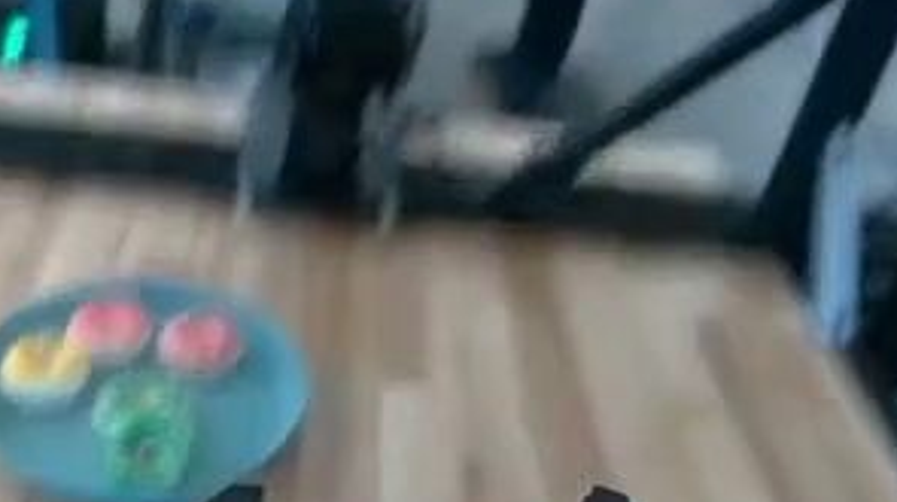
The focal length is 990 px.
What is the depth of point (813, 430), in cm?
62.1
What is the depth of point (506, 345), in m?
0.656
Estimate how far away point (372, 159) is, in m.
0.744
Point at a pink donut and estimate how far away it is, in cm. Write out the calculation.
Position in the image: (202, 342)
Edges: (159, 343), (241, 343)
Apparent size = 241 - 159 = 82 px
Physical size ~ 4.9 cm
Distance from the camera = focal length * physical size / apparent size = 990 * 4.9 / 82 = 59.2 cm
